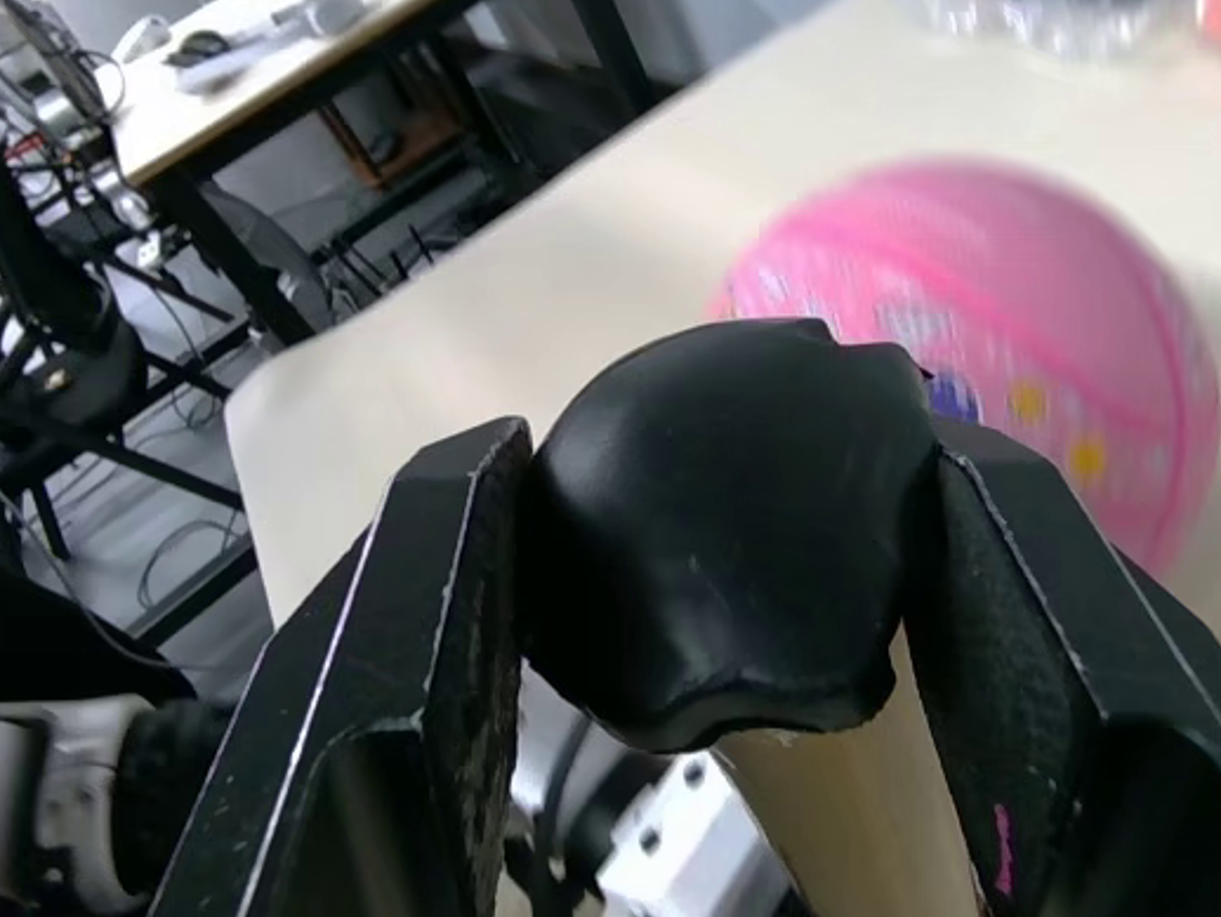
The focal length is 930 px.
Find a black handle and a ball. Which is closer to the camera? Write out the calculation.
Black handle: pixel (720, 519), depth: about 7.7 cm
Ball: pixel (1007, 321), depth: about 24.8 cm
Comparison: 7.7 < 24.8
Closer: black handle
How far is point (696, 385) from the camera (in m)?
0.087
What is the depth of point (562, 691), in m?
0.086
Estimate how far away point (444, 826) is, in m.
0.062
